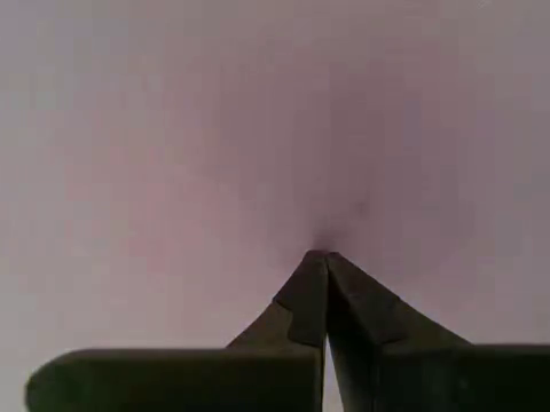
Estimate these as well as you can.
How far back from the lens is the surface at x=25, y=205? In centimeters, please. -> Somewhere near 12.0cm.
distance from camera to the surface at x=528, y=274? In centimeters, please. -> I'd estimate 10.0cm.
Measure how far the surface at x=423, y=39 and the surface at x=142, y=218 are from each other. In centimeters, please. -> My estimate is 9.0cm.
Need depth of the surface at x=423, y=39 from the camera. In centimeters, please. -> It's about 8.4cm away.
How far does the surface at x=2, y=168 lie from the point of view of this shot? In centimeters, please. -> The surface at x=2, y=168 sits about 11.6cm away.
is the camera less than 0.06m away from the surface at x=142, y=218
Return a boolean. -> False
